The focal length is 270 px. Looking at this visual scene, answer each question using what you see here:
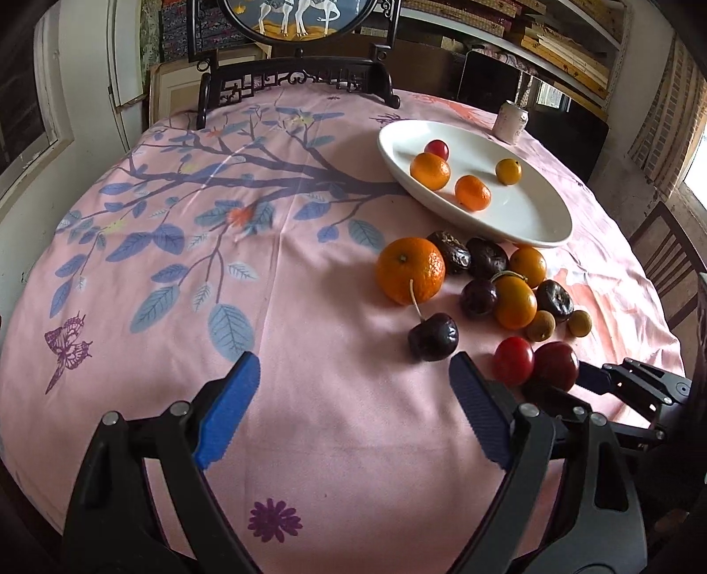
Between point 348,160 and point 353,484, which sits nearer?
point 353,484

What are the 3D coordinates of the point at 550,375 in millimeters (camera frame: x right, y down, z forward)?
(127, 62, 132)

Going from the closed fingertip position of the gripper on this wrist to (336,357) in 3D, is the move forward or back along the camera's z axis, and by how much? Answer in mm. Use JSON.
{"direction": "forward", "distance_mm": 22}

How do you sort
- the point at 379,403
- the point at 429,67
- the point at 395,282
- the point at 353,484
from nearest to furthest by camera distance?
1. the point at 353,484
2. the point at 379,403
3. the point at 395,282
4. the point at 429,67

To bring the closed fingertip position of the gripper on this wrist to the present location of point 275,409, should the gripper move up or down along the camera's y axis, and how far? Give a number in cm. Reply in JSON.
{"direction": "down", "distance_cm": 3.4}

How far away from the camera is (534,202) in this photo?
0.959 feet

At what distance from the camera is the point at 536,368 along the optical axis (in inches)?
5.59

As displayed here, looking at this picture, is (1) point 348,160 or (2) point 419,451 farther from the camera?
(1) point 348,160

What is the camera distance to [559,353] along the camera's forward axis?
0.136 meters

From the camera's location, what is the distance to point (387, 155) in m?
0.234

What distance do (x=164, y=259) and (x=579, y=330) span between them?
1.155 ft

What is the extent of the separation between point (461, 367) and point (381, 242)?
132 mm

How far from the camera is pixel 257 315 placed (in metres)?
0.161

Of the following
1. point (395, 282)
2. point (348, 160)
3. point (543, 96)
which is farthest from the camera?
point (543, 96)

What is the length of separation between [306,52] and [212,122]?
0.875m

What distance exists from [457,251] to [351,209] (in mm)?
100

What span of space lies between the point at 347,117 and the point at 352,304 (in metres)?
0.335

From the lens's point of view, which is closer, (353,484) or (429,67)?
(353,484)

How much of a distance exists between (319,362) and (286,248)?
90 mm

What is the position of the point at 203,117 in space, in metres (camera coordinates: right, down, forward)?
(-0.243, -0.264, 0.333)

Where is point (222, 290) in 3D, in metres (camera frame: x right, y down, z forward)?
(-0.088, 0.007, 0.169)

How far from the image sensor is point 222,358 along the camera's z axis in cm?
14.1

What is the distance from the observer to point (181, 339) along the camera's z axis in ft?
0.467

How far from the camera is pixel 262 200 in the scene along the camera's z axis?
0.230 m

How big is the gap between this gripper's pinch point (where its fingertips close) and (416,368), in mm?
48

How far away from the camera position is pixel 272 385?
0.449 ft

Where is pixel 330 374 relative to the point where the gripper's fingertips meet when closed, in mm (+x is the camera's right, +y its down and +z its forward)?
(-12, 18, 15)
